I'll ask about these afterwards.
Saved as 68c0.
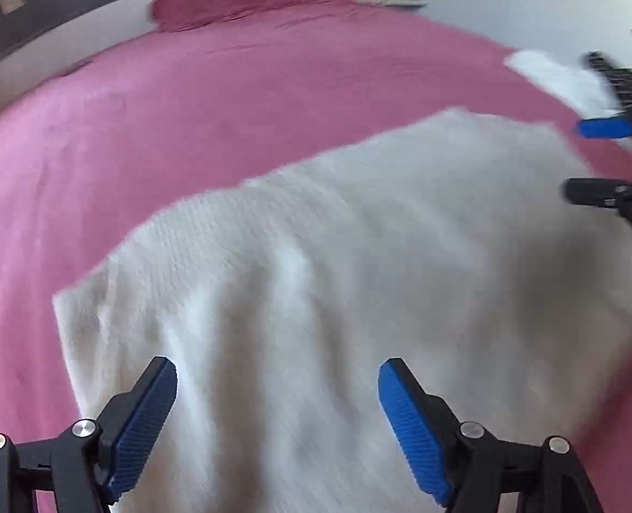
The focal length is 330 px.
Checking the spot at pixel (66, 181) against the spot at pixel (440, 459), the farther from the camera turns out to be the spot at pixel (66, 181).
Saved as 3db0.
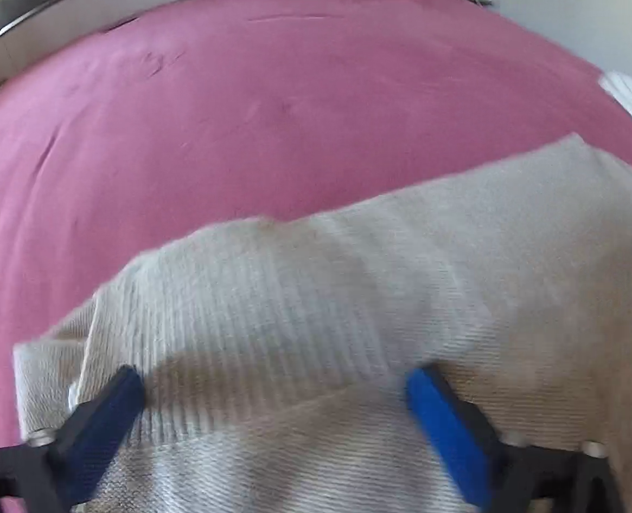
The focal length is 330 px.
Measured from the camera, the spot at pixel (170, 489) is 7.8 cm away.
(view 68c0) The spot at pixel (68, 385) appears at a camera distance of 15.3 cm.
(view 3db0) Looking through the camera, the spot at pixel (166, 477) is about 8.1 cm away.
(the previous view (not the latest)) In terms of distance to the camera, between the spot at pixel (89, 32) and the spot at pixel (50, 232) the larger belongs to the spot at pixel (89, 32).
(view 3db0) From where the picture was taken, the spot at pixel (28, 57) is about 79.1 cm away.
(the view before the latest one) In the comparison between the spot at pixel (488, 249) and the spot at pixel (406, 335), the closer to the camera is the spot at pixel (406, 335).
